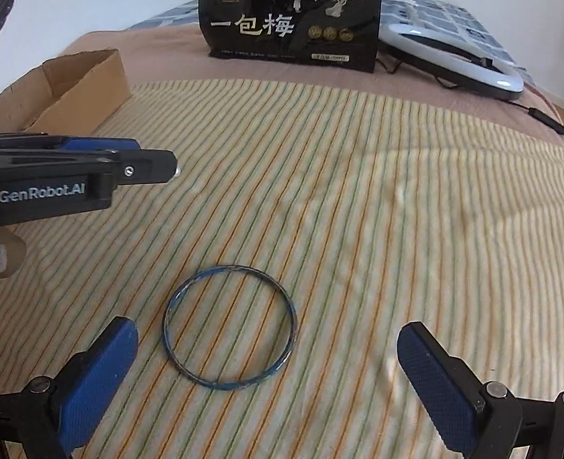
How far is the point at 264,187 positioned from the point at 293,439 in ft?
0.51

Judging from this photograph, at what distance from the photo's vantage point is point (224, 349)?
0.479 ft

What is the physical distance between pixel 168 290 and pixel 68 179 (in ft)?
0.31

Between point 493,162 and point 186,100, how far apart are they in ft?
1.00

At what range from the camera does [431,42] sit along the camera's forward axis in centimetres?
44.8

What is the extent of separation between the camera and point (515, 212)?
7.69 inches

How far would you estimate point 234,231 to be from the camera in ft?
0.62

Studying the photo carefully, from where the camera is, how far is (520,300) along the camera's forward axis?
154 millimetres

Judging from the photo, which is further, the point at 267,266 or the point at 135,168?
the point at 267,266

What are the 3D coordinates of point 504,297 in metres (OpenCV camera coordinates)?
(0.139, 0.042, 0.156)

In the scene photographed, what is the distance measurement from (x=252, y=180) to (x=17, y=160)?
159 millimetres

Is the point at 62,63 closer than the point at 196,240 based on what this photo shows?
No

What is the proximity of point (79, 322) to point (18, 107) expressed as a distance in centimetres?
34.4

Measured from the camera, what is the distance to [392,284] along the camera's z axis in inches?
6.54

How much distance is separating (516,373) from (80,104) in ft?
1.31

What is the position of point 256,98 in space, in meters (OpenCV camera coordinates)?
(-0.024, -0.130, 0.292)

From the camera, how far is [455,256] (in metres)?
0.17

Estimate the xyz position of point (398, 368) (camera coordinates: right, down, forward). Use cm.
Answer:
(5.9, 6.9, 13.8)

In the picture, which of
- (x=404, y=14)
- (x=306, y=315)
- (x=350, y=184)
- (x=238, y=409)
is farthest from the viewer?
(x=404, y=14)

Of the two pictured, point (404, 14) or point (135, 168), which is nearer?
point (135, 168)

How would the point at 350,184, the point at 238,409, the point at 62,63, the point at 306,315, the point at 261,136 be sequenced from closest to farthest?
1. the point at 238,409
2. the point at 306,315
3. the point at 350,184
4. the point at 261,136
5. the point at 62,63

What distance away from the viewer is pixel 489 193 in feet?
0.68

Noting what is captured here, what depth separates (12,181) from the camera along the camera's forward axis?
0.07 m
